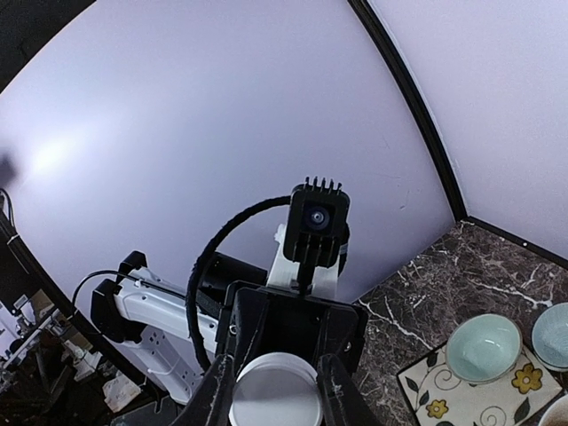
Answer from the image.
In the depth comparison of point [248, 63] and point [462, 401], the closer one is point [462, 401].
The vector from point [56, 371] to point [248, 63] has a length of 380.8cm.
Between point [249, 346] and point [387, 197], the one closer to the camera is point [249, 346].
The estimated depth of point [56, 371] from the camera is 254.4cm.
